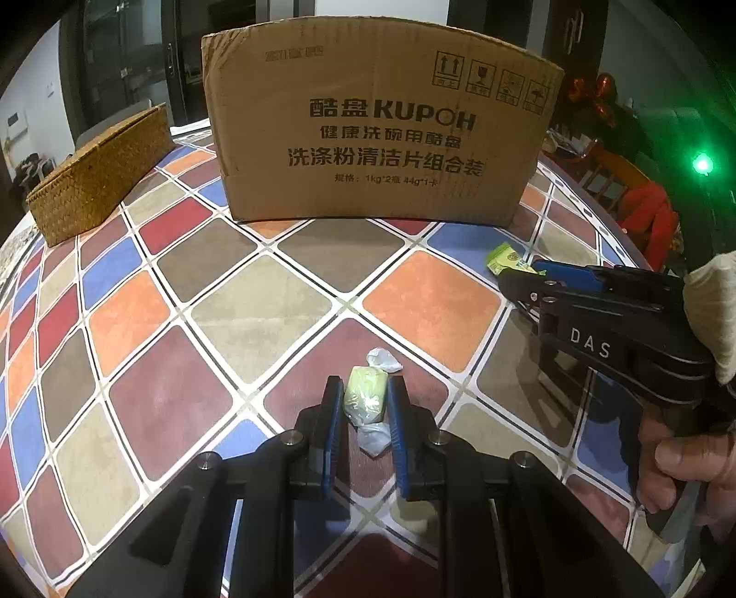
Pick the farther one: the pale green candy at x=366, y=397 or the tabletop at x=258, y=313.
=> tabletop
How far away from the viewer does pixel x=423, y=187 sit? Measure in cm. Just the number.
=> 18.6
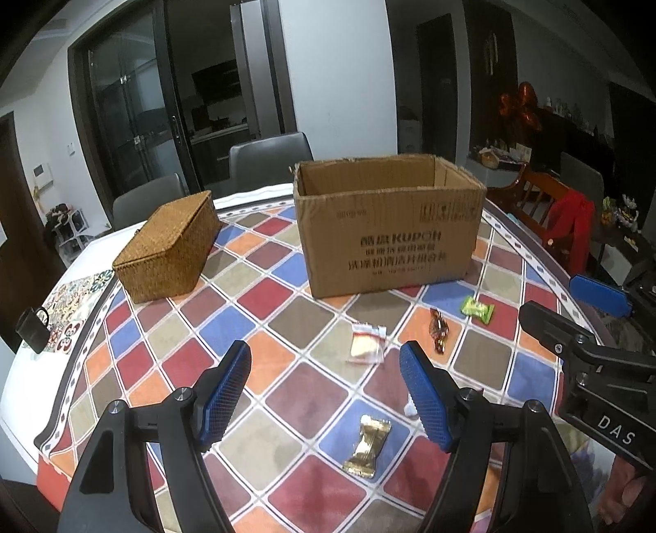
Pick the farther one: the brown twisted candy at x=439, y=330 or the gold packet at x=367, y=445.
=> brown twisted candy
How far away from the viewer does the green candy at x=478, y=310 sit? Measure in cm. Just the number.
=> 28.5
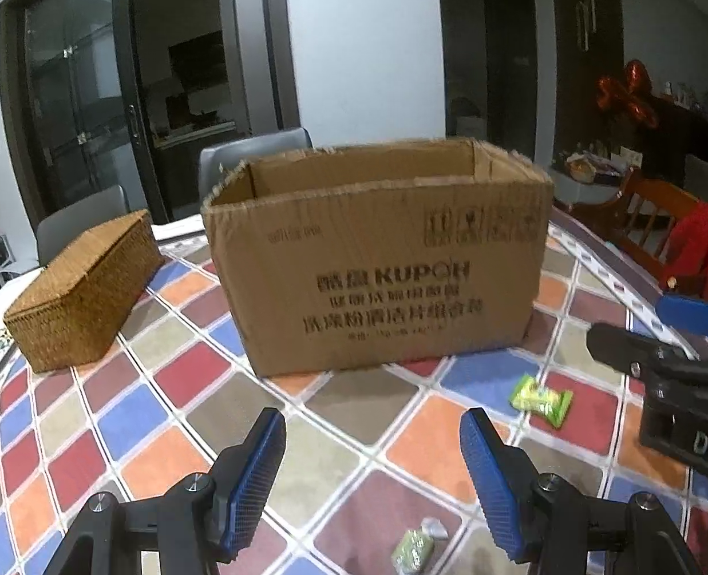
Pick the farther one: the open cardboard box at x=377, y=268 or the lidded wicker basket at x=85, y=290.
=> lidded wicker basket
How far away from the viewer does the small green-wrapped snack at x=414, y=554 sit? Measure in cm. Just the number.
=> 14.6
